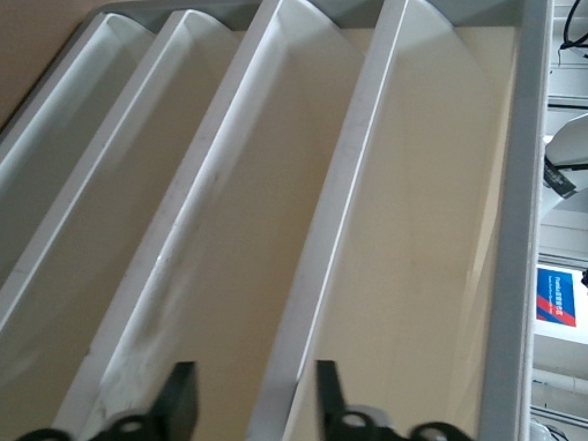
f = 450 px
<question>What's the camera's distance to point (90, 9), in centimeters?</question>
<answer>~31.1 cm</answer>
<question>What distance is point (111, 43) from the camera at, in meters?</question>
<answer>~0.296 m</answer>
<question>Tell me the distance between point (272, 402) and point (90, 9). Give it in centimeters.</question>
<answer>~30.1 cm</answer>
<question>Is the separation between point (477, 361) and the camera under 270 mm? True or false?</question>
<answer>true</answer>
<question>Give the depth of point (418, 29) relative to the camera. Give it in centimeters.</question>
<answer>~23.2 cm</answer>
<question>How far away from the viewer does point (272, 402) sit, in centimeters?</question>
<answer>~14.2 cm</answer>
